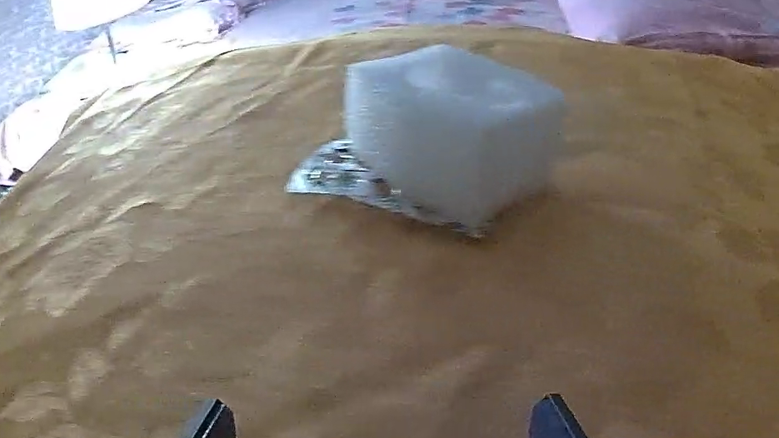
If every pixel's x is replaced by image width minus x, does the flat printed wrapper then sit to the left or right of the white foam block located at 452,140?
Right
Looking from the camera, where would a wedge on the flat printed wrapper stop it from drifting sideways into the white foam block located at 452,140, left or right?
Right
